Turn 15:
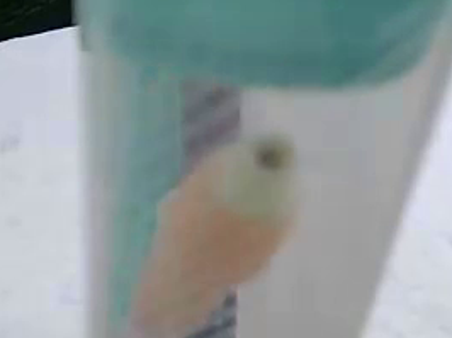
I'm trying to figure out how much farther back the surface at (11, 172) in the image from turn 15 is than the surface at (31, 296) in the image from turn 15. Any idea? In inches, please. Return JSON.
{"result_in": 2.8}

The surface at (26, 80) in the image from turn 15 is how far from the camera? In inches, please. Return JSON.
{"result_in": 18.3}

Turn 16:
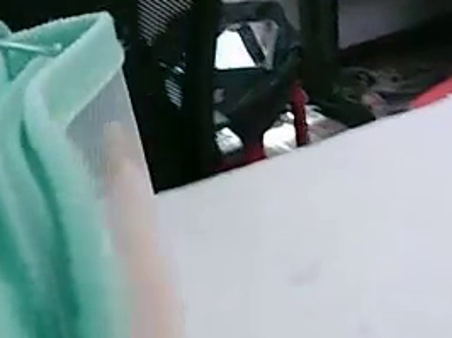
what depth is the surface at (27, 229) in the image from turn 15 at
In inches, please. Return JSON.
{"result_in": 13.9}

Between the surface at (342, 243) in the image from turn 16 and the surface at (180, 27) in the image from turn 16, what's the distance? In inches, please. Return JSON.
{"result_in": 15.4}

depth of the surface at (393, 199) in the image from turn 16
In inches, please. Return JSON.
{"result_in": 21.6}

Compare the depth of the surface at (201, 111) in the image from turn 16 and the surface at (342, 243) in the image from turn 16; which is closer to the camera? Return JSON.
{"result": "surface at (342, 243) in the image from turn 16"}

